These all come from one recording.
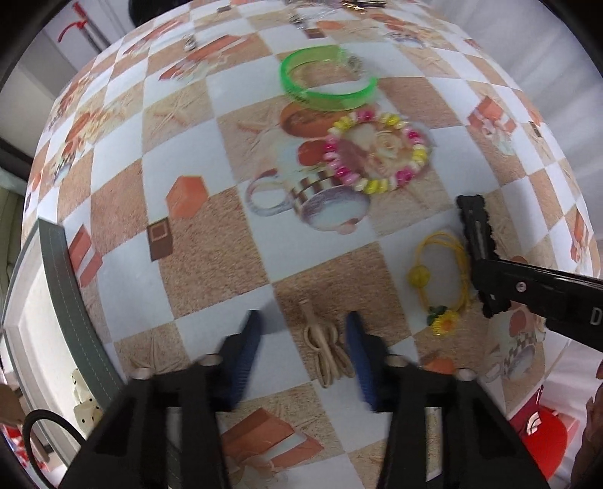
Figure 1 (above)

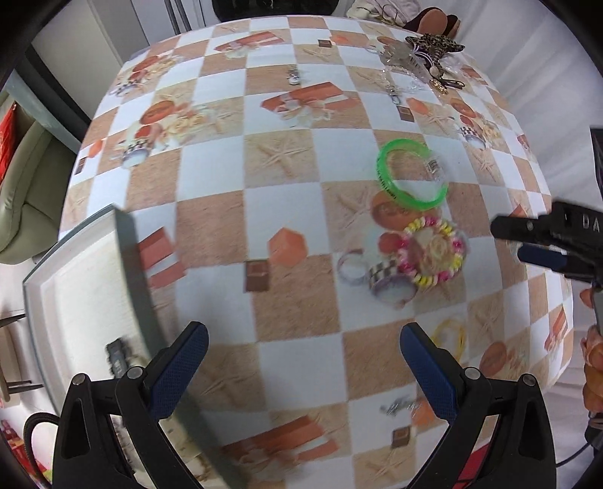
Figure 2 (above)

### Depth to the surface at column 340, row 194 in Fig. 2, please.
Looks like 20 cm.

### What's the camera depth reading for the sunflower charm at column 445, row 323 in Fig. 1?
It's about 12 cm away.

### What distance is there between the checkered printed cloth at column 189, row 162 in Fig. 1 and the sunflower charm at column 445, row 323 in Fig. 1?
They're about 20 cm apart.

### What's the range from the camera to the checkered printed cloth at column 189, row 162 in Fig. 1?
Looks like 14 cm.

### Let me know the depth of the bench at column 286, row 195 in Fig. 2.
Its depth is about 19 cm.

